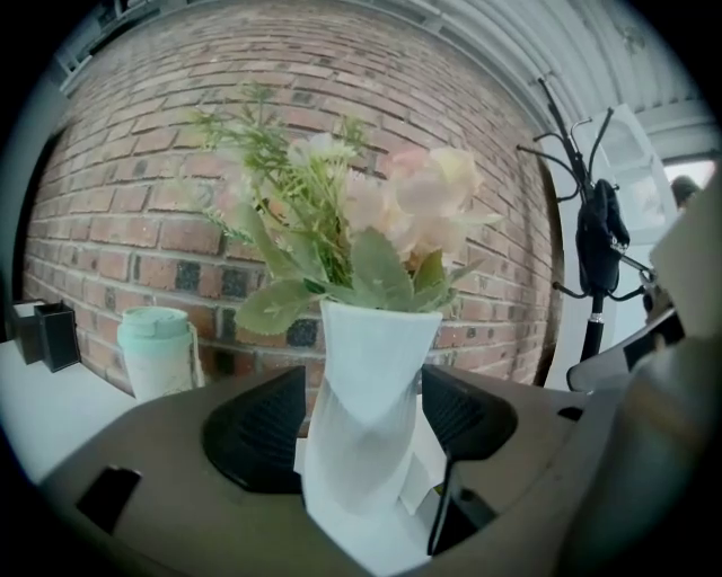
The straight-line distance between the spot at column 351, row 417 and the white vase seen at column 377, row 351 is 3.7 cm.
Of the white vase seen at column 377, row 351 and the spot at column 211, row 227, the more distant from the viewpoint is the spot at column 211, row 227.
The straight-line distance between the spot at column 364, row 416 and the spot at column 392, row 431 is 1.6 cm.
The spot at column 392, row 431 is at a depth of 6.6 cm.
